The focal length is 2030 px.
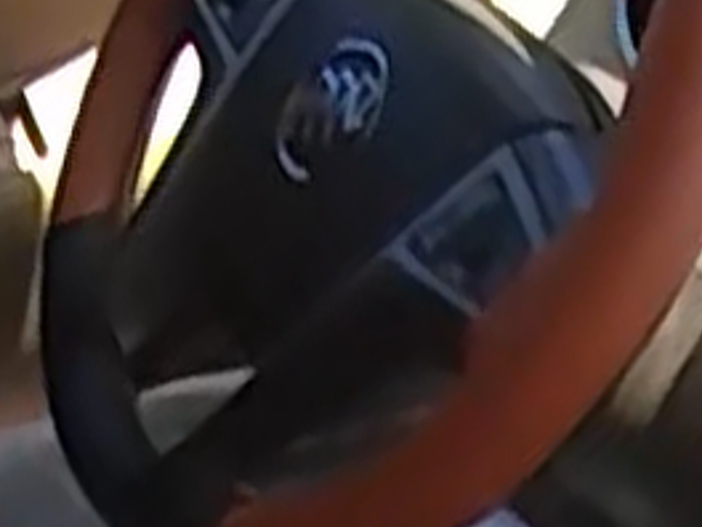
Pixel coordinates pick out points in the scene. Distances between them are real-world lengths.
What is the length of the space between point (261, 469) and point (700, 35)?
23.5 cm

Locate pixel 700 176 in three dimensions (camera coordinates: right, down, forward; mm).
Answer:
(107, -27, 642)

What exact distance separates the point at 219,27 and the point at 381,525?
27.2cm

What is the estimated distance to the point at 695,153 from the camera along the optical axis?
642 millimetres

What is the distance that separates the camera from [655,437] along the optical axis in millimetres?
848

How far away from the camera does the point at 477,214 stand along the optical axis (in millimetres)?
709

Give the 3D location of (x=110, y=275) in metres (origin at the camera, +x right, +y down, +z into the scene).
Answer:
(-0.103, 0.005, 0.866)

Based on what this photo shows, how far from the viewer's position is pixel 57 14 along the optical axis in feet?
3.72

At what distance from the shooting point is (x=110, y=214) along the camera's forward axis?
2.901 ft

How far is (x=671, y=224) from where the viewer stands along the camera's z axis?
25.07 inches

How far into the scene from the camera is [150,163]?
92.3 cm

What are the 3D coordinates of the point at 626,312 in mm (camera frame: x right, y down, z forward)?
(84, 15, 638)

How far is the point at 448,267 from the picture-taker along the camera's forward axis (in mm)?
704

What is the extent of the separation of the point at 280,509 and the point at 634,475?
0.19 meters

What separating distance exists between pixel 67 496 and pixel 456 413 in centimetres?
28.2

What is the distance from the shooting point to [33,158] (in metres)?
1.10

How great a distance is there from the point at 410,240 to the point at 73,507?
0.25 m

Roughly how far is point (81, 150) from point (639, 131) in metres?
0.36
